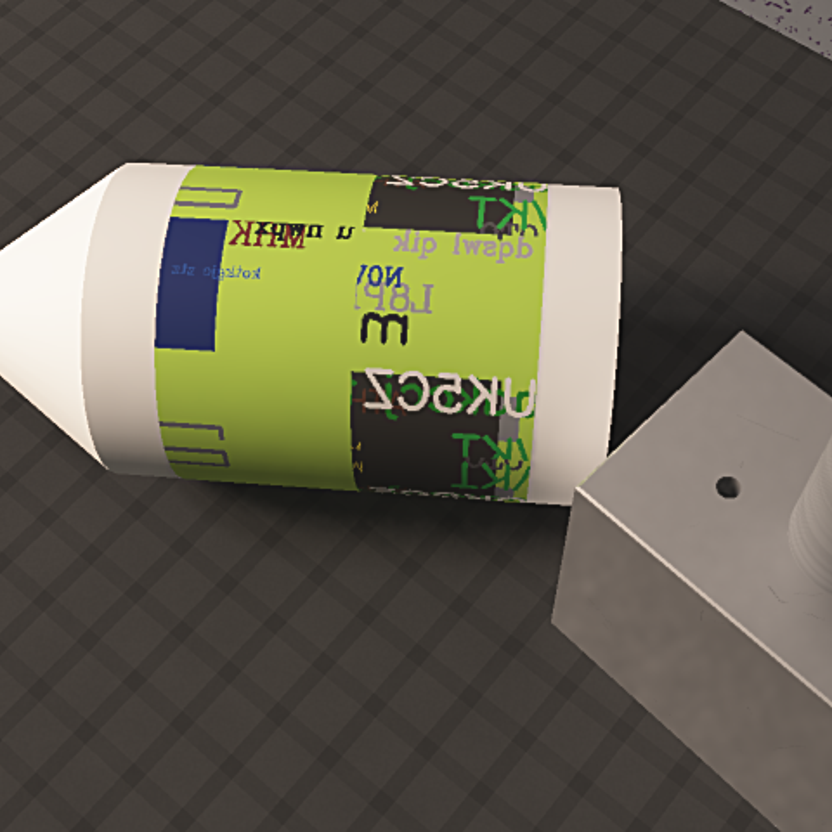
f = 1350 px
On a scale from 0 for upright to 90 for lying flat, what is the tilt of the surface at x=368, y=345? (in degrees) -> 53
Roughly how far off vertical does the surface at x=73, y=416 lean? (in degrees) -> 12
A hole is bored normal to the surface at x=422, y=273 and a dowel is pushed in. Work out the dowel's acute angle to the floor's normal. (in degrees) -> 10
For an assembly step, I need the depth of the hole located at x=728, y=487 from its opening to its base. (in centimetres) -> 0.6
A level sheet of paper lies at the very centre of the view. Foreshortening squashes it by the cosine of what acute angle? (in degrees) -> 29
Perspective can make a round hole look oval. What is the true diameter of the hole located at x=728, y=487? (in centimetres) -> 0.4
